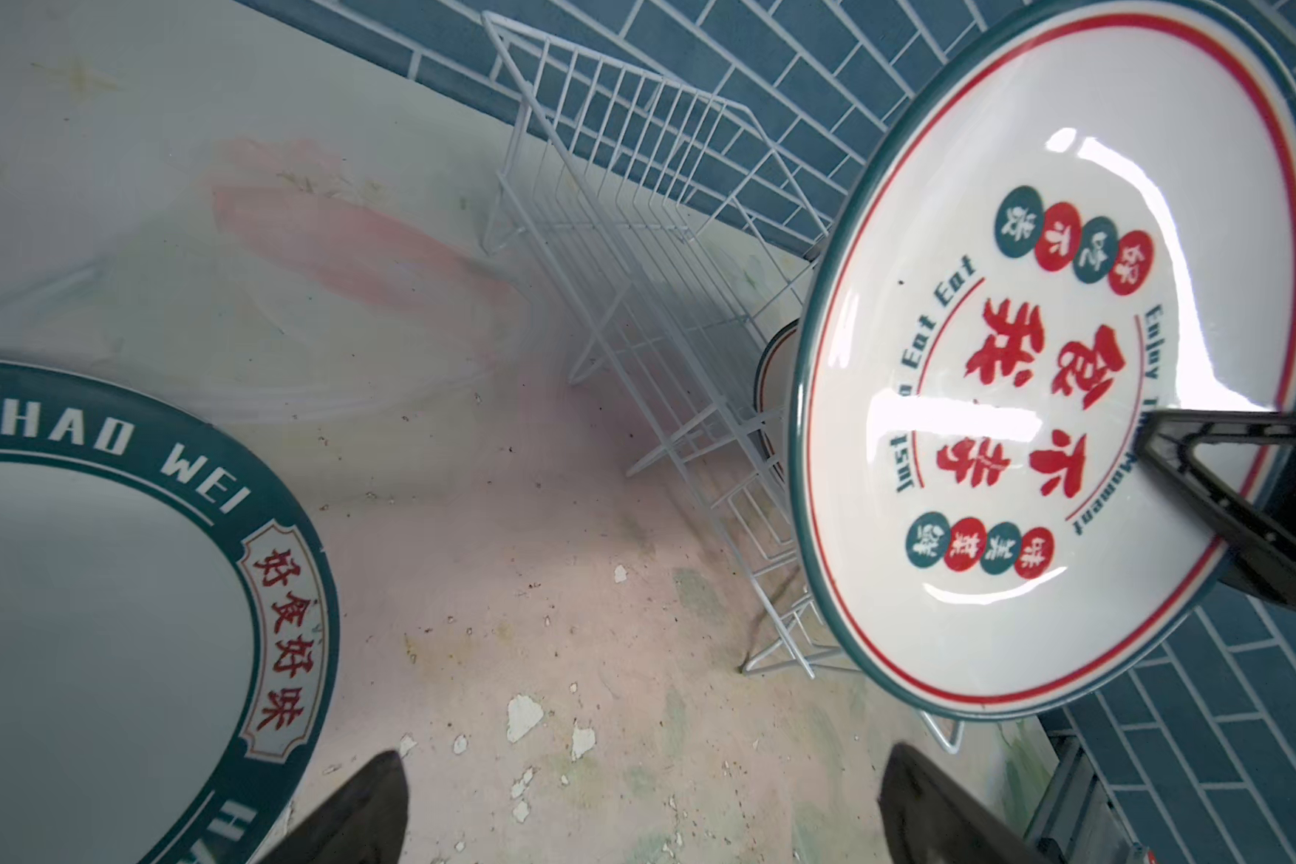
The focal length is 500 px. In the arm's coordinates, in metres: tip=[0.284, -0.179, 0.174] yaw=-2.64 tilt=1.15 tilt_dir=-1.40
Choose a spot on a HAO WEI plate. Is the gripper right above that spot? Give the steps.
HAO WEI plate: pixel (66, 610)
Spot straight below the gripper: (400, 808)
Offset right in the picture ≈ -0.119 m
Offset up in the picture ≈ 0.048 m
Picture right, in the arm's axes = (cos(yaw), sin(yaw)) = (cos(-2.64), sin(-2.64)) = (-0.877, -0.481)
Picture up, in the arm's axes = (-sin(yaw), cos(yaw)) = (0.481, -0.877)
Move = offset right * picture right + offset up * picture up = -0.119 * (-0.877, -0.481) + 0.048 * (0.481, -0.877) = (0.127, 0.015) m
Goal = tip + move = (0.284, -0.179) + (0.127, 0.015) = (0.411, -0.164) m
Distance to move = sqrt(0.127^2 + 0.015^2) = 0.128 m
Lined up (within 0.02 m)? 0.128 >= 0.02, so no
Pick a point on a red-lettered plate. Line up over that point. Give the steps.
Red-lettered plate: pixel (1025, 397)
Spot straight below the gripper: (400, 808)
Offset right in the picture ≈ 0.107 m
Offset up in the picture ≈ 0.097 m
Picture right, in the arm's axes = (cos(yaw), sin(yaw)) = (cos(-2.64), sin(-2.64)) = (-0.877, -0.481)
Picture up, in the arm's axes = (-sin(yaw), cos(yaw)) = (0.481, -0.877)
Move = offset right * picture right + offset up * picture up = 0.107 * (-0.877, -0.481) + 0.097 * (0.481, -0.877) = (-0.047, -0.137) m
Goal = tip + move = (0.284, -0.179) + (-0.047, -0.137) = (0.237, -0.316) m
Distance to move = sqrt((-0.047)^2 + (-0.137)^2) = 0.145 m
Lined up before the move (within 0.02 m)? 0.145 >= 0.02, so no
